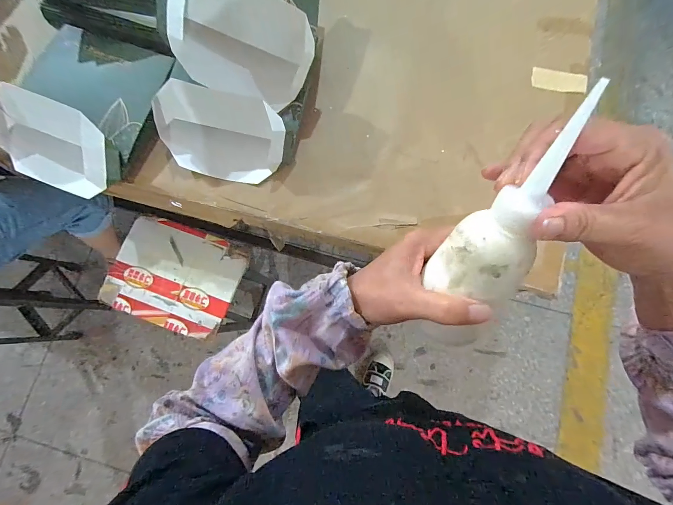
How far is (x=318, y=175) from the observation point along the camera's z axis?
2.118 feet

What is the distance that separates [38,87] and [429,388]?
55.05 inches

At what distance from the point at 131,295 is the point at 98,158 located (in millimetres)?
328

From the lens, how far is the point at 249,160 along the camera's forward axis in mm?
619

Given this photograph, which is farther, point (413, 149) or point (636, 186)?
point (413, 149)

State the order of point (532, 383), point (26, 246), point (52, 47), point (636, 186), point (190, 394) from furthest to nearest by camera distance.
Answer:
point (532, 383) → point (26, 246) → point (52, 47) → point (190, 394) → point (636, 186)

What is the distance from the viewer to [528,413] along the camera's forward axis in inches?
47.80

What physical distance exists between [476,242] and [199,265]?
0.710 meters

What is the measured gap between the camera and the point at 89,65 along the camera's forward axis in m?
0.622

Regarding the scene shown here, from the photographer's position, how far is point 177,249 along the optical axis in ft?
2.519

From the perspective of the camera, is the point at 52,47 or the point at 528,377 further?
the point at 528,377

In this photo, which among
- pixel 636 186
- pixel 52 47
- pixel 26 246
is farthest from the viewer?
pixel 26 246

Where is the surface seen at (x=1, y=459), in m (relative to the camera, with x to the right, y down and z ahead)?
(-1.388, 0.859, 1.293)

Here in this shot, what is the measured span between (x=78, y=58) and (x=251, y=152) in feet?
1.370

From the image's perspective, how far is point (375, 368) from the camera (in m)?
1.190

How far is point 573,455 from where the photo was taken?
1.151m

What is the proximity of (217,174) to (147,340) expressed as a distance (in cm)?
101.5

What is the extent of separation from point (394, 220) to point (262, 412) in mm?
417

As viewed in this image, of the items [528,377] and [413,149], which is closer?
[413,149]

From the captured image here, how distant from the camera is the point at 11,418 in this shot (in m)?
1.286

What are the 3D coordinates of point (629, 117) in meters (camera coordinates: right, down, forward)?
(1.471, -0.679, 1.567)

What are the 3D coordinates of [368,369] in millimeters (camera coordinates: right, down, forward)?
(121, 443, 1185)

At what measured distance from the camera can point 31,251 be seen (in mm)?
1063
